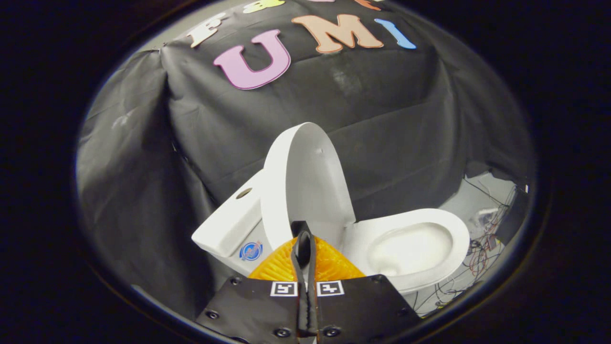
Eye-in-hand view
depth check: the bowl at (410, 248) vs the tank at (229, 224), which is farther
the bowl

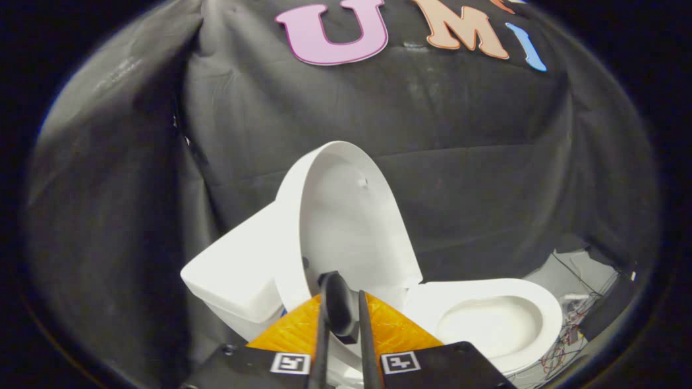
depth check: the square marker at (290, 363) vs the bowl at (492, 323), which is farther
the bowl

